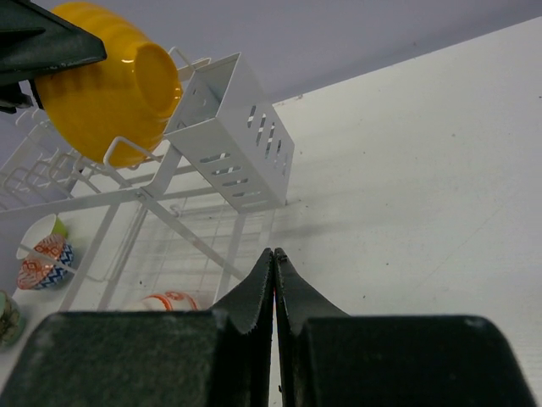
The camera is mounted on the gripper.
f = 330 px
Question: Which is at less depth: the spot at <271, 259> or the spot at <354, 100>? Answer in a sentence.
Answer: Of the spot at <271, 259> and the spot at <354, 100>, the shallower in depth is the spot at <271, 259>.

Question: Let me know the depth of the spot at <253, 69>. A rough figure will do. Answer in a sentence.
Answer: In this image, the depth of the spot at <253, 69> is roughly 652 millimeters.

Question: Depth to the spot at <205, 102>, please. A rough figure will do. Answer in a sentence.
Answer: In camera coordinates, the spot at <205, 102> has a depth of 290 millimeters.

Question: What's the depth of the spot at <329, 125> in this frame? A rough figure will do. Answer in a sentence.
Answer: The distance between the lens and the spot at <329, 125> is 556 millimeters.

Question: Can you tell how far the spot at <69, 36> is from the camera? A rough figure will do. Answer in a sentence.
Answer: The distance from the camera to the spot at <69, 36> is 198 millimeters.

Question: What's the camera depth reading for the spot at <175, 203>? A rough figure will do. Answer in a sentence.
Answer: From the lens, the spot at <175, 203> is about 606 millimeters away.

Question: Please give distance of the spot at <69, 36> from the spot at <205, 102>. A rough figure will do. Answer in a sentence.
Answer: The spot at <69, 36> and the spot at <205, 102> are 112 millimeters apart.

